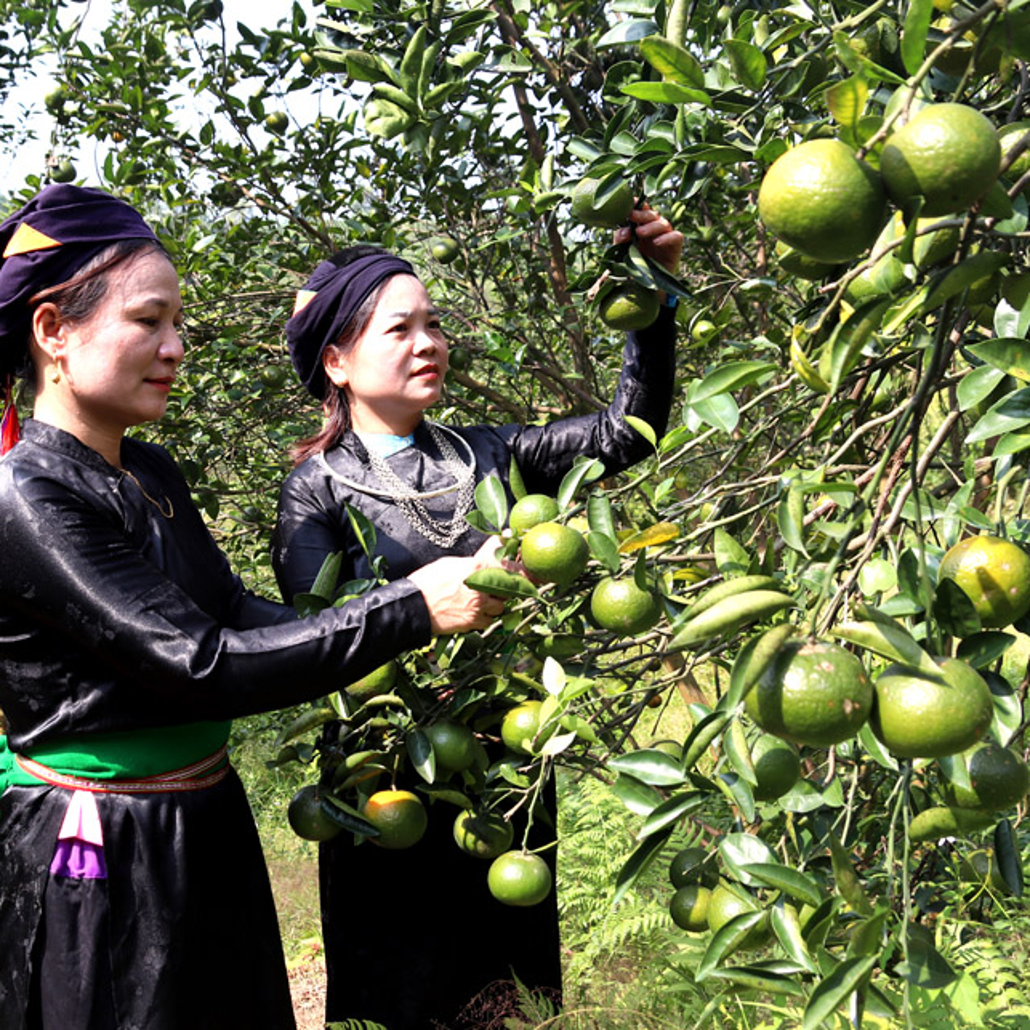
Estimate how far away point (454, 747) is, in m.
1.572
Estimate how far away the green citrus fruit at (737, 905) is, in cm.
114.4
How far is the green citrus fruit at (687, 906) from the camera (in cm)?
125.4
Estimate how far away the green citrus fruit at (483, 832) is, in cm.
167.9
